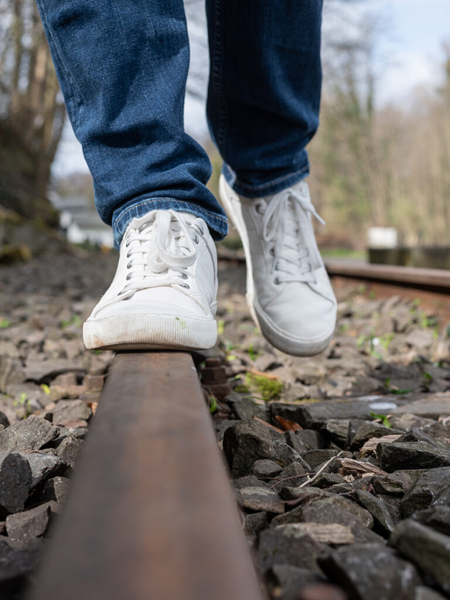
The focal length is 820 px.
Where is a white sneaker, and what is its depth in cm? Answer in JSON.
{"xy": [283, 269], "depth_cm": 91.4}
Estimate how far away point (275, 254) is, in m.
0.92
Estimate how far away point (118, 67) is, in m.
0.74
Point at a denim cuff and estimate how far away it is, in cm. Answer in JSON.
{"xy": [165, 205], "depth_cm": 75.0}
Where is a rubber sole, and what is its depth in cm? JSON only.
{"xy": [251, 299], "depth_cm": 92.3}
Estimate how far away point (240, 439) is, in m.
0.68
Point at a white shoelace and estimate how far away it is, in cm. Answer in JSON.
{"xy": [290, 234], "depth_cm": 93.3}
